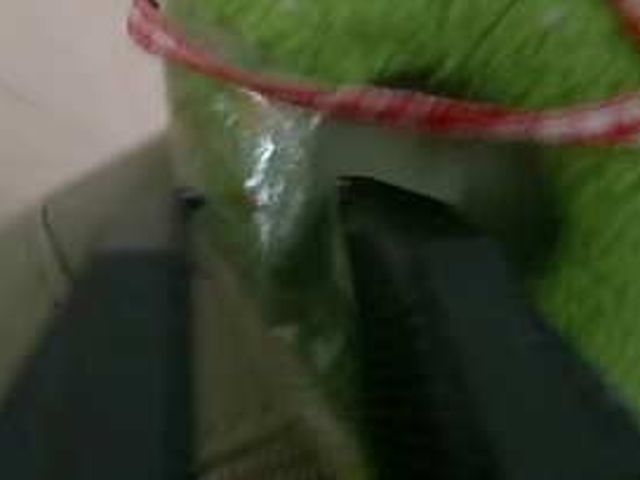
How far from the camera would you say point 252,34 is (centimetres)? 9.2cm
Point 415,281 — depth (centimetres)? 8.0cm
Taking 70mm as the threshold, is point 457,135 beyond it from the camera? Yes
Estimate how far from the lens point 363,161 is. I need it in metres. 0.096m
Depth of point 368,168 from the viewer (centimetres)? 9.7cm
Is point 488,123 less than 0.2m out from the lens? Yes
